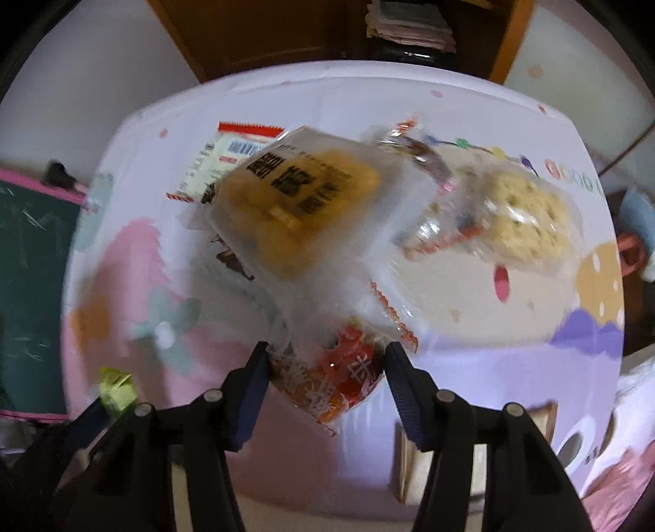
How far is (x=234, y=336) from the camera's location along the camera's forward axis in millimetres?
145

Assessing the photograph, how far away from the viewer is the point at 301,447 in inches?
5.05

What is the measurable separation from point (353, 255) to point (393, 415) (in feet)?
0.32

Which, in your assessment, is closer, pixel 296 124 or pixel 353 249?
pixel 353 249

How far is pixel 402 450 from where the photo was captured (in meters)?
0.12

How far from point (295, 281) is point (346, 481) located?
5.14 inches

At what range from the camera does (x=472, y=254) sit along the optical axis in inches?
5.31

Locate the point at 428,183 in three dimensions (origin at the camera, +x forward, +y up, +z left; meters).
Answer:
(0.099, 0.044, -0.045)

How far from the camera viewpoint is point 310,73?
0.591ft

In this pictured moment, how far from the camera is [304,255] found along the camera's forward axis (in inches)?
3.58

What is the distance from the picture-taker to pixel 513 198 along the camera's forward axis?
11.2cm

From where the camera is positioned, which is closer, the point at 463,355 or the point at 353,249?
the point at 353,249

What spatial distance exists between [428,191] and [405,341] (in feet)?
0.26

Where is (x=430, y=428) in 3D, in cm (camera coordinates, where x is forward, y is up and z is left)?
(6.3, -4.5, -3.2)

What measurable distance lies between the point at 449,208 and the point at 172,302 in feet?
0.66

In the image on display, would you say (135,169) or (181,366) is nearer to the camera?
(181,366)

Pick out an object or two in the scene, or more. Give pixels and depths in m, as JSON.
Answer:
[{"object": "red wrapper", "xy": [332, 381], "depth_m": 0.098}]

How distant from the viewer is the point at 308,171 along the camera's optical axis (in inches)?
4.06
